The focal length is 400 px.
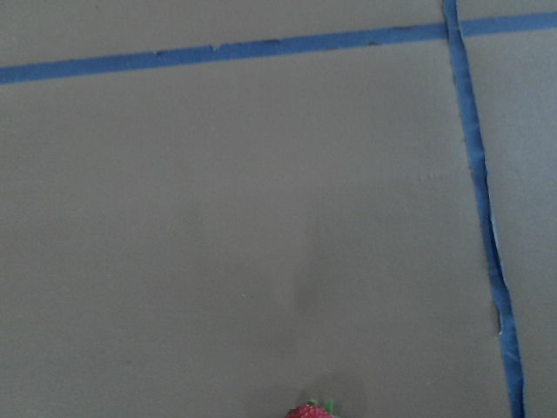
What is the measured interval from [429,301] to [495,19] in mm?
165

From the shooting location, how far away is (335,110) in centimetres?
22.4

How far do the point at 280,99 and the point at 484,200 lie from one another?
0.408ft

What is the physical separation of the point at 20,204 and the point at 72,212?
0.028 metres

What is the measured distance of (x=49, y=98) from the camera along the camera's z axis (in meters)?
0.221

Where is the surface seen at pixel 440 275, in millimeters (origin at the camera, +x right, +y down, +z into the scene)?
(86, 34, 216)

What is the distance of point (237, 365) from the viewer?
20.9 cm

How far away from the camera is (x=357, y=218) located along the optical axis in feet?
0.716

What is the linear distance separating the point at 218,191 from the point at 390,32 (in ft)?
0.431

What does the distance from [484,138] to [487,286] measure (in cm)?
8.1

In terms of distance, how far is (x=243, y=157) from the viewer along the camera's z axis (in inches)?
8.66

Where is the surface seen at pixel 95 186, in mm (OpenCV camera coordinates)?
(-98, -13, 217)

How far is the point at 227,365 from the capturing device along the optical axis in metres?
0.209

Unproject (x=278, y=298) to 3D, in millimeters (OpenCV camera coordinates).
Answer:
(0, 46, 213)

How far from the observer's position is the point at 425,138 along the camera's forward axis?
0.733 ft

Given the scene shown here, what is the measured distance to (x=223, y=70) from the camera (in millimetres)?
225

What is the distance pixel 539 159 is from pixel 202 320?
0.667ft

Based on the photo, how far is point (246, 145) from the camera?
0.221 m
